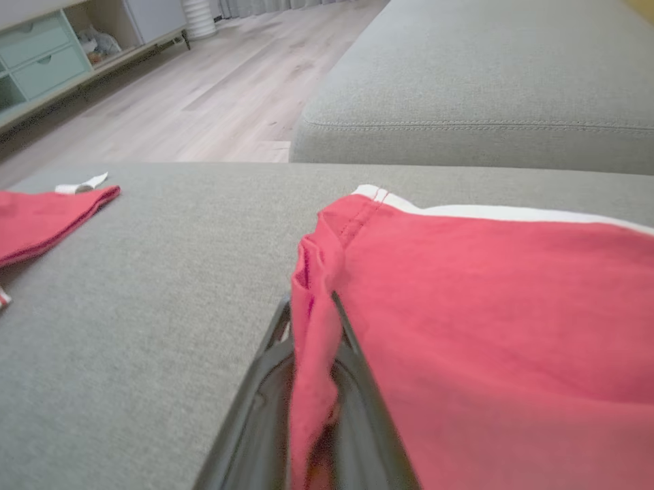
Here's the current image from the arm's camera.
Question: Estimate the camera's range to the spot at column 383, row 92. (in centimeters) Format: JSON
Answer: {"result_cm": 48.8}

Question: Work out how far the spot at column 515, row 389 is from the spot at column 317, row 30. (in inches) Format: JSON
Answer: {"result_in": 108.3}

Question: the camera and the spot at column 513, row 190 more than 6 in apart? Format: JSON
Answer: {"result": true}

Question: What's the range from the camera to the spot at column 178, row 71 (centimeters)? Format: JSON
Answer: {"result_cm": 217.8}

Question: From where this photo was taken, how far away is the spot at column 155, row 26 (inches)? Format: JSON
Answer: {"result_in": 88.9}

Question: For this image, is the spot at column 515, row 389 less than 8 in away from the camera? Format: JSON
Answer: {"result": true}

